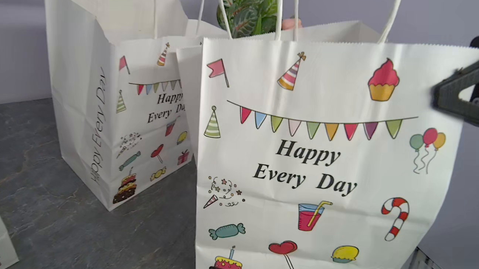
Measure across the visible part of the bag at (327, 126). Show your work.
Actual span ≈ 18.8 cm
Edges: (199, 119), (460, 135)
Apparent span = √((460 − 199)² + (135 − 119)²) = 261 px
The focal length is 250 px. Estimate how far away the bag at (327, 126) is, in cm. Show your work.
Distance = focal length × actual span ÷ apparent span = 250 × 18.8 ÷ 261 = 18.0 cm
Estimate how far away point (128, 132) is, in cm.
33.9
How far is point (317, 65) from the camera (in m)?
0.171
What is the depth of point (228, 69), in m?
0.179
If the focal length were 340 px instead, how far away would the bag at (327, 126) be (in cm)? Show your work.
Distance = focal length × actual span ÷ apparent span = 340 × 18.8 ÷ 261 = 24.5 cm
